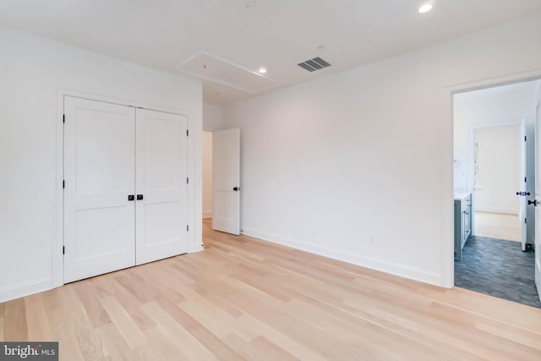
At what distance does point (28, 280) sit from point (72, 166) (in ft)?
4.26

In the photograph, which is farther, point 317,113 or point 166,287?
point 317,113

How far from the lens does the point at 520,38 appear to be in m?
2.45

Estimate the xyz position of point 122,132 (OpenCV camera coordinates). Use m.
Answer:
(-1.98, -0.64, 3.35)

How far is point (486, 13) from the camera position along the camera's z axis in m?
2.36

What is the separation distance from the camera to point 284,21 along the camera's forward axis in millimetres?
2518

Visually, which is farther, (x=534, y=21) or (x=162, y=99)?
(x=162, y=99)

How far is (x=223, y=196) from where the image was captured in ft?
17.9

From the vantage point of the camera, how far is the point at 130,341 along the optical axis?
1.94 meters

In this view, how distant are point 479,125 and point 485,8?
12.7ft

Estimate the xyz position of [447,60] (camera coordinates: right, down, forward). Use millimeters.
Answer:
(2008, -1361, 2844)

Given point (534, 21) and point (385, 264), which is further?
point (385, 264)

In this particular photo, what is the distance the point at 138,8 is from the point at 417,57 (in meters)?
3.10

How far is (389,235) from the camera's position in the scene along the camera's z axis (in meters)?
3.29

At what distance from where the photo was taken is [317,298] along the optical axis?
8.61ft

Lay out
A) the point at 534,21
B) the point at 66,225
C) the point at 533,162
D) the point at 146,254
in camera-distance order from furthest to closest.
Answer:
the point at 533,162
the point at 146,254
the point at 66,225
the point at 534,21

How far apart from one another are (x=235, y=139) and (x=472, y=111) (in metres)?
5.07

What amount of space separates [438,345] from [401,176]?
1886mm

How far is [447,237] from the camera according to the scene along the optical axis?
2.85 metres

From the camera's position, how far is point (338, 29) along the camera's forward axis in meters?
2.65

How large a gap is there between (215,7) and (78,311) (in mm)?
3107

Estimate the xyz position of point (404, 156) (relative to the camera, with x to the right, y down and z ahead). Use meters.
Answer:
(1.69, -0.30, 3.17)

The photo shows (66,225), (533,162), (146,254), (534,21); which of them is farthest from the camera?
(533,162)
